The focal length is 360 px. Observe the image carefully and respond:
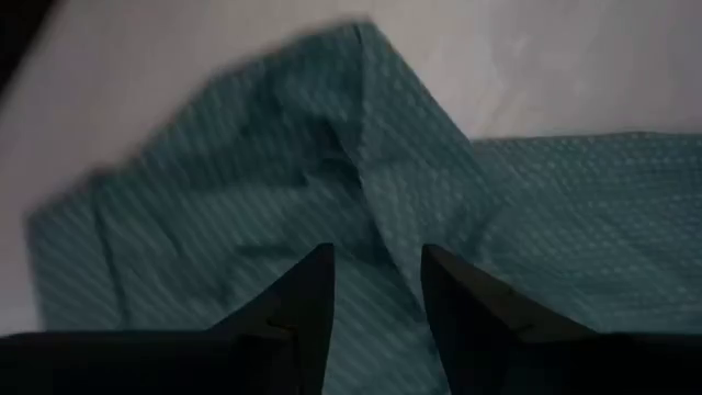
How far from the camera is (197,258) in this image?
22.0 centimetres

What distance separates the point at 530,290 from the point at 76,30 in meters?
0.336

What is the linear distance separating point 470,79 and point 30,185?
11.35 inches

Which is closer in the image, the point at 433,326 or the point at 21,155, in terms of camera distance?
the point at 433,326

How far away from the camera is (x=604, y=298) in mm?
254

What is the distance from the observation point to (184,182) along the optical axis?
22.3 cm

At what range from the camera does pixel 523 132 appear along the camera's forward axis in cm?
25.1

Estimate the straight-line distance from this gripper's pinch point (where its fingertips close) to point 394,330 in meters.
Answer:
0.132

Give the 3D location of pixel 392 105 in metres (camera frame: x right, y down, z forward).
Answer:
(0.025, -0.062, 0.231)

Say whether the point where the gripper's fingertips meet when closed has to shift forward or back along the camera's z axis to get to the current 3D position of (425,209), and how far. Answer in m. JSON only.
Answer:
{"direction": "forward", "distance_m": 0.125}

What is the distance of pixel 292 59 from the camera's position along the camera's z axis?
8.91 inches

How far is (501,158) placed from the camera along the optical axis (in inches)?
9.76

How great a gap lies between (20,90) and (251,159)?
14.0 centimetres

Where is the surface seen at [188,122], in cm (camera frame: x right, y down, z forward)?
(-10.2, -4.9, 21.8)

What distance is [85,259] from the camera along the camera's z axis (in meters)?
0.215

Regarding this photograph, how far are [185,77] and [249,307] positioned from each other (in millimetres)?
202

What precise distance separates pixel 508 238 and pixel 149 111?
0.815 feet

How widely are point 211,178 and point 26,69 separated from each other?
12.4cm

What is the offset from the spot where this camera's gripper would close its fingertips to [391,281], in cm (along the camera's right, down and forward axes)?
(1.4, 3.4, 12.6)

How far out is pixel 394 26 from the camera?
9.35 inches

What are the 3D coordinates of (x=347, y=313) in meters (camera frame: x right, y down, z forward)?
(-0.004, 0.070, 0.223)

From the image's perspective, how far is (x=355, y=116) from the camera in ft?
0.752

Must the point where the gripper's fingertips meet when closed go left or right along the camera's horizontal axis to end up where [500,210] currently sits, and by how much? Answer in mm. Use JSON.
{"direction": "right", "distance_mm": 91}

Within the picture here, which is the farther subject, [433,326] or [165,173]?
[165,173]
